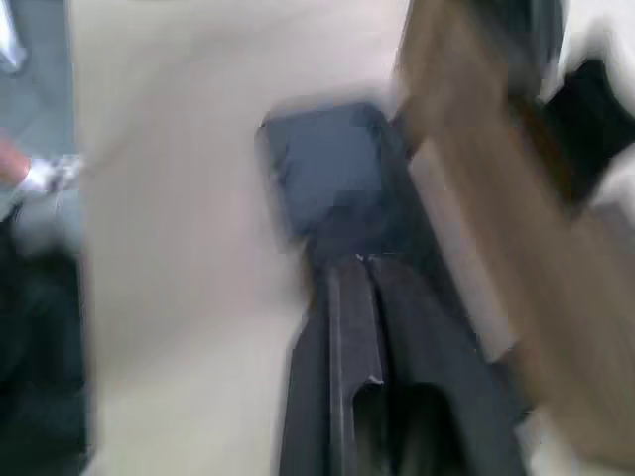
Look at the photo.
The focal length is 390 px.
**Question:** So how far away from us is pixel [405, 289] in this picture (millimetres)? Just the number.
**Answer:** 73

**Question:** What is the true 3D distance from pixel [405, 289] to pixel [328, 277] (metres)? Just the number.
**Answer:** 0.015

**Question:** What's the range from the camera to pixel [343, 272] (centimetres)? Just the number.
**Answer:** 7.8

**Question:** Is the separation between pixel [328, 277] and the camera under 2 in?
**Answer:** No

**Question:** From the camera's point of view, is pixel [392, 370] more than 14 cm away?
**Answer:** No

